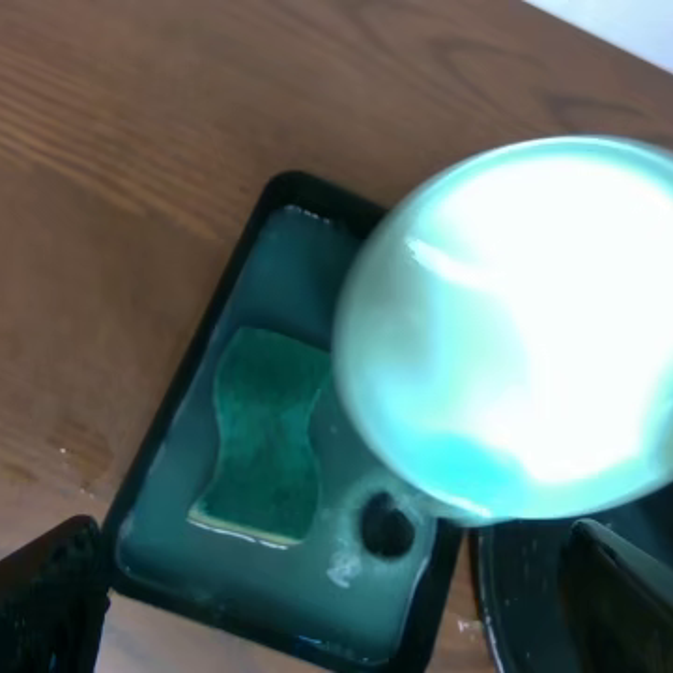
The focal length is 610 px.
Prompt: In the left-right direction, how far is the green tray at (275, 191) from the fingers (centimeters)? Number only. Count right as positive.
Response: -3.9

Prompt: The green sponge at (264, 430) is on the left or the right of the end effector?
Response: left

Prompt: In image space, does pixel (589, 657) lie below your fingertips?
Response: yes

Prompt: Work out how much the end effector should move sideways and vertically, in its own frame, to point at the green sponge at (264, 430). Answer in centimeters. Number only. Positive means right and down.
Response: -4.0, 13.7

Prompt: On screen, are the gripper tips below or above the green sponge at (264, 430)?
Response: below

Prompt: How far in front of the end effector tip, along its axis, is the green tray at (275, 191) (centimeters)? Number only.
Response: 33.9

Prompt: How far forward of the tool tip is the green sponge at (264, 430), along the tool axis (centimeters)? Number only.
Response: 22.9

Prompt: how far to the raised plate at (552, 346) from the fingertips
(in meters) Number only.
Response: 0.202

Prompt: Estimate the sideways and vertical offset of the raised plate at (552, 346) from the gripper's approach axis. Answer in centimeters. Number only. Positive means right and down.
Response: 9.8, 5.0

